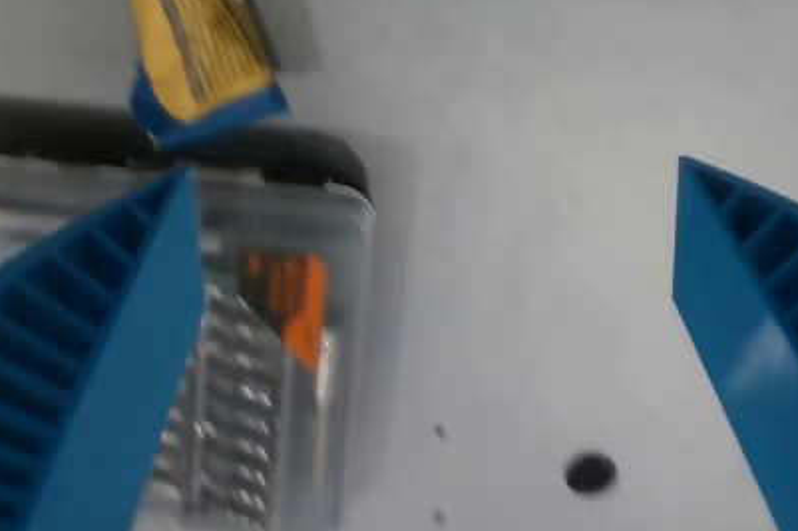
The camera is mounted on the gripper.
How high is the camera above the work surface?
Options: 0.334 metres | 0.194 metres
0.334 metres
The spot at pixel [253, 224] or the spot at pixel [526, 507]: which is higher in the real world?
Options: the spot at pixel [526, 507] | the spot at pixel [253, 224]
the spot at pixel [253, 224]
